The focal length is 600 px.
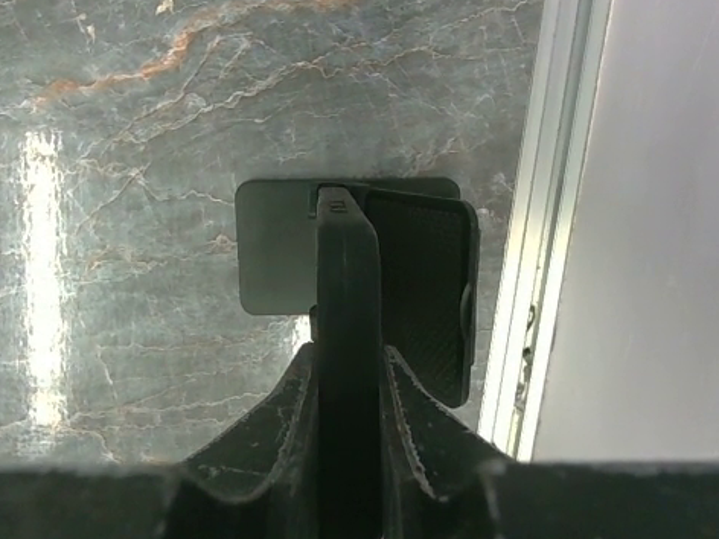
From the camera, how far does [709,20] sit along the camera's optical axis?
9.69 inches

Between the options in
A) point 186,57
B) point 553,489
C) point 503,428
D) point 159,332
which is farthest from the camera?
point 503,428

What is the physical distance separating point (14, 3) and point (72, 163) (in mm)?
78

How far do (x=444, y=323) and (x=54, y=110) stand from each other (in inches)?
9.01

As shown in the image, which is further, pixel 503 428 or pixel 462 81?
pixel 503 428

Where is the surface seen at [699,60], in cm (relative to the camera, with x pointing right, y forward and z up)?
(14.3, 25.0, 8.8)

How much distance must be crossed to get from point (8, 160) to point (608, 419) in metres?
0.330

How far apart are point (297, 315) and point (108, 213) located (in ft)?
0.362

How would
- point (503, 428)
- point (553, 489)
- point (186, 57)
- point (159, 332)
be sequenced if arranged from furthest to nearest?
1. point (503, 428)
2. point (159, 332)
3. point (186, 57)
4. point (553, 489)

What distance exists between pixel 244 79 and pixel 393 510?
258 mm

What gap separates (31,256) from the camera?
30.7 centimetres

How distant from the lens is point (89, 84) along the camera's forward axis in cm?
29.3

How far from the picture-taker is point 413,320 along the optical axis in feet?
0.625

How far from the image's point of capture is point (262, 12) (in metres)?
0.291

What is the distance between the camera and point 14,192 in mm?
301

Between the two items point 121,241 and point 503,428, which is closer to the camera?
point 121,241

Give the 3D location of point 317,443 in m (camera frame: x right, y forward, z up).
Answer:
(-0.007, 0.105, -0.031)

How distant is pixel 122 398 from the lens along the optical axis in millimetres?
324

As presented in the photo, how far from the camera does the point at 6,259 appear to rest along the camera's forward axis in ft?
1.006

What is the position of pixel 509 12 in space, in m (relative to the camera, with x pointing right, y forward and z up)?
(0.075, 0.298, 0.128)

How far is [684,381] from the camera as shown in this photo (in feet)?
0.795

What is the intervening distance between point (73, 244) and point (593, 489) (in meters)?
0.319

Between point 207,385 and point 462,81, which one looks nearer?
point 462,81
